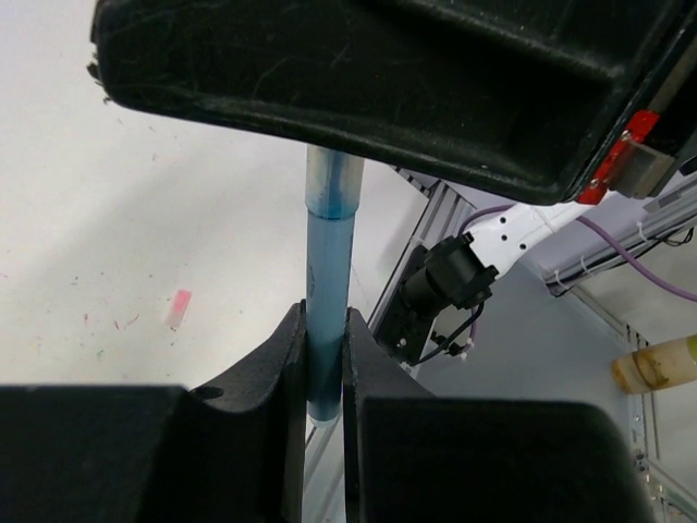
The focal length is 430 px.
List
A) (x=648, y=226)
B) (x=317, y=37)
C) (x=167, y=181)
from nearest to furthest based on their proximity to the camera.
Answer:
(x=317, y=37) → (x=167, y=181) → (x=648, y=226)

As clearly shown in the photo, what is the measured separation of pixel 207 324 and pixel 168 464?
0.44 m

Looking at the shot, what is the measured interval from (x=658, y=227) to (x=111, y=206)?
2.545ft

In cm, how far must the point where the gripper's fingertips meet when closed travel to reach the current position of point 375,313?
43.3

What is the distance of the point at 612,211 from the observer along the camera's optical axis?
70.7cm

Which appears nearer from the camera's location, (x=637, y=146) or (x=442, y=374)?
(x=637, y=146)

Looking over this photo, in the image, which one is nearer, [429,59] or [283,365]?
[429,59]

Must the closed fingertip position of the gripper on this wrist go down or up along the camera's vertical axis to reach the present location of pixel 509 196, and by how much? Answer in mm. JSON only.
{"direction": "up", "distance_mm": 31}

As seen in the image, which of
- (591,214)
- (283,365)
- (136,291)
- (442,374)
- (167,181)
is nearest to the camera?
(283,365)

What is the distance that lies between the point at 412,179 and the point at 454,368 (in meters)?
0.36

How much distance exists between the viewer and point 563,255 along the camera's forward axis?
31.36 inches

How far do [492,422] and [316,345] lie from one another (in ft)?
0.29

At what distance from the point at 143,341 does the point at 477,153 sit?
0.41m

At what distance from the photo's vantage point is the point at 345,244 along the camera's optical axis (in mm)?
104

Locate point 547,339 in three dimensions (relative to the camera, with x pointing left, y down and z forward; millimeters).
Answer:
(-349, 131, 739)

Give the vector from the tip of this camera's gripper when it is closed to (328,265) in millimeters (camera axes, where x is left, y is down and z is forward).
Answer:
(-1, -17, -45)

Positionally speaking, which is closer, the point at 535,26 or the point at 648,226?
the point at 535,26

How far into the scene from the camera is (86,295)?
410mm

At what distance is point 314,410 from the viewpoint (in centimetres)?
12.7

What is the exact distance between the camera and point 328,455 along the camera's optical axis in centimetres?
45.1

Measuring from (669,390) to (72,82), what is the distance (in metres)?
1.11

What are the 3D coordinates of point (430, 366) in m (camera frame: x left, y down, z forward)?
(-0.114, 0.139, 0.580)

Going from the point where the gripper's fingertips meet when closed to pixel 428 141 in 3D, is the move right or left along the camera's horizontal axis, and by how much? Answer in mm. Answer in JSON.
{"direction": "right", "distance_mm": 21}

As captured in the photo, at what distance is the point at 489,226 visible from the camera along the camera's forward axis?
474 mm

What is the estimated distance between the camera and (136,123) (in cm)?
53.5

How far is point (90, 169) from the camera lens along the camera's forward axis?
0.47 meters

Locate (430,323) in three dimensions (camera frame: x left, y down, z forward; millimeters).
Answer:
(-116, 81, 593)
